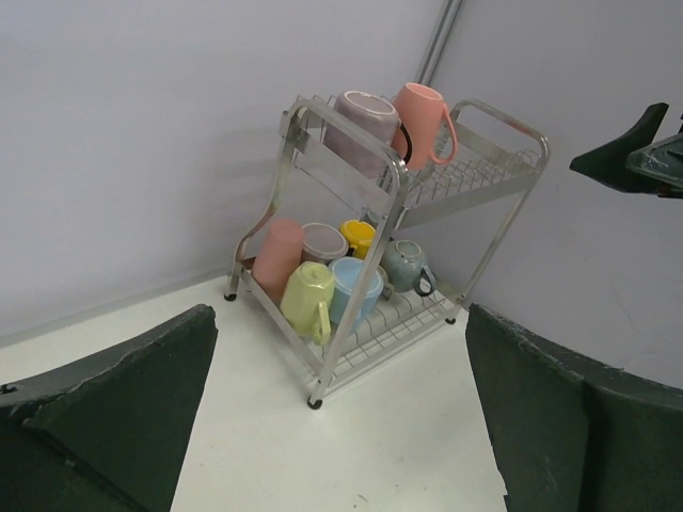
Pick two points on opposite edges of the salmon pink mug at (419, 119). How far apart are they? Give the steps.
Actual size ≈ 11.0 cm
Opposite edges: (412, 82), (427, 159)
Apparent size = √((427 − 412)² + (159 − 82)²) = 78 px
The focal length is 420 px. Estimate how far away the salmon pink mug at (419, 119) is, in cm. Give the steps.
Distance = focal length × actual size ÷ apparent size = 420 × 11.0 ÷ 78 = 59.2 cm
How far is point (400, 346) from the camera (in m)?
0.807
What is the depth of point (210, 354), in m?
0.144
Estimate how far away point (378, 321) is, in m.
0.834
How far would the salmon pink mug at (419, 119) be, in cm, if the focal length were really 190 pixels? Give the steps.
Distance = focal length × actual size ÷ apparent size = 190 × 11.0 ÷ 78 = 26.8 cm
